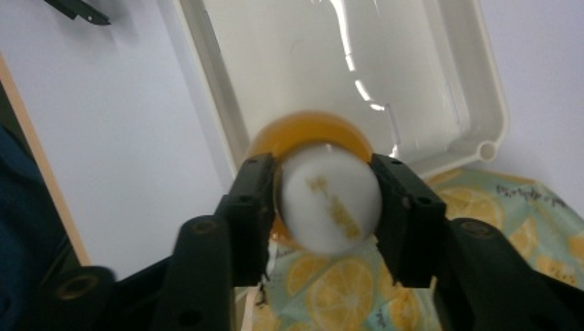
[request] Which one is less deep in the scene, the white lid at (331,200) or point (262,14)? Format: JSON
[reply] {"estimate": "white lid at (331,200)"}
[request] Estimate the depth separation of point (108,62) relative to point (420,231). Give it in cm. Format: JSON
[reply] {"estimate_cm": 15.7}
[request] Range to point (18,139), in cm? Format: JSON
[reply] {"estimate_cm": 29.6}
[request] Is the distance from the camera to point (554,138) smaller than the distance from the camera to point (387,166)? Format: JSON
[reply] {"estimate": false}
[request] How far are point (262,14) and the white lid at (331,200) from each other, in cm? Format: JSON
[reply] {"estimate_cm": 19.9}
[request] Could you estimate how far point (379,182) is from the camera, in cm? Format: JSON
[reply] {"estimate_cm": 9.5}
